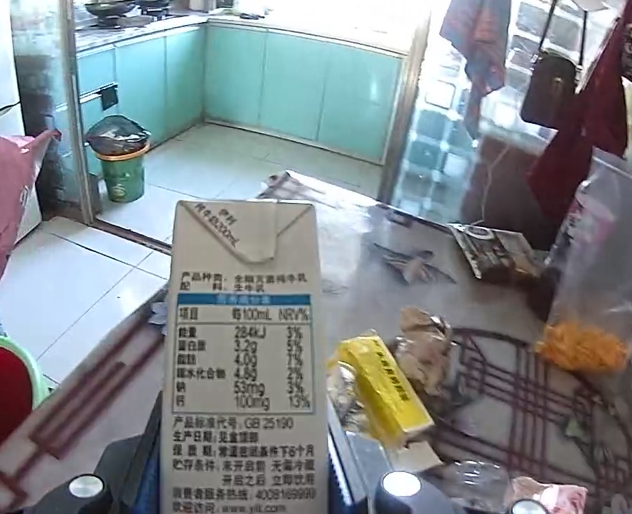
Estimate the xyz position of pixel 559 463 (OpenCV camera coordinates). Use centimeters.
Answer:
(27.7, 21.2, 38.6)

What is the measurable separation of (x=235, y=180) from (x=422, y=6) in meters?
1.53

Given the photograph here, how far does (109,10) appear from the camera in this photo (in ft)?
6.43

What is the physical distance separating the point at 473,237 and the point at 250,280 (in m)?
0.61

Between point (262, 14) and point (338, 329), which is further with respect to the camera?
point (262, 14)

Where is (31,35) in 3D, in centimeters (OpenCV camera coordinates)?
(-112.4, -96.5, 136.7)

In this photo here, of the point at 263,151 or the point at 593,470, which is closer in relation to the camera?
the point at 593,470

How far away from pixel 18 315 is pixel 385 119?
2176mm

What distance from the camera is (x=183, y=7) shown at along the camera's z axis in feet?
8.80

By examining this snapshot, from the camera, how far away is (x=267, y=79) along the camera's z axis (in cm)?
262.4

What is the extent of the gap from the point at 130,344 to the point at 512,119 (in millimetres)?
1035

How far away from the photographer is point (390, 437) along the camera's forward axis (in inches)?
13.71

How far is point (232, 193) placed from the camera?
2.17m

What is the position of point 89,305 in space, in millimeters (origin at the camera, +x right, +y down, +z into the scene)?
(-810, 165, 1415)

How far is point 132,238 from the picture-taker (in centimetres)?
176.4

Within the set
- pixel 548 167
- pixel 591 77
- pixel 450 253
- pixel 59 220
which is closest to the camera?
pixel 450 253

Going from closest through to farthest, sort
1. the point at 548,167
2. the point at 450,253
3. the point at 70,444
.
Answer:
the point at 70,444 < the point at 450,253 < the point at 548,167

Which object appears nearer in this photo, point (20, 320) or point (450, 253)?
point (450, 253)

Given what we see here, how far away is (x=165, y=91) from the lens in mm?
2387

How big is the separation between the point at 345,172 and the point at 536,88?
5.488 feet

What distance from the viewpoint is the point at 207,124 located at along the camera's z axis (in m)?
2.89

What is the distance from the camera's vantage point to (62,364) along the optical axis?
3.910ft

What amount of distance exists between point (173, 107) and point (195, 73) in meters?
0.31
